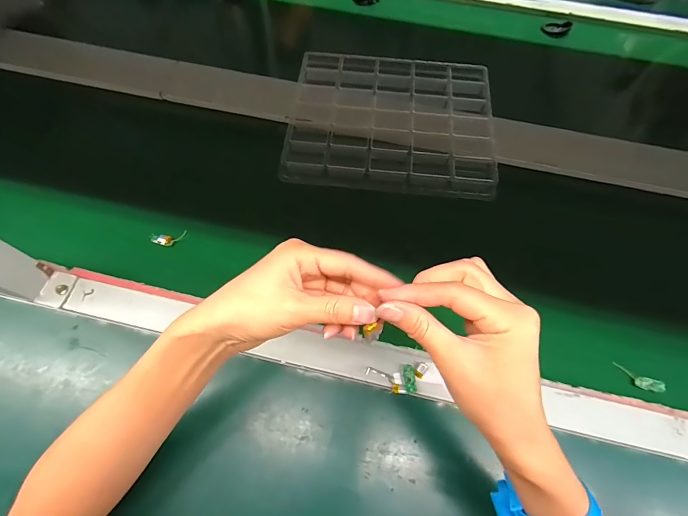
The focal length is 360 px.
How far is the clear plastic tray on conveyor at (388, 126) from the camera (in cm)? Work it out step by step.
Endpoints: (288, 125), (494, 141)
Physical size ≈ 31.1 cm
Size in pixels = √((494 - 288)² + (141 - 125)²) = 207 px
Distance = focal length · physical size / size in pixels = 360 · 31.1 / 207 = 54.1 cm
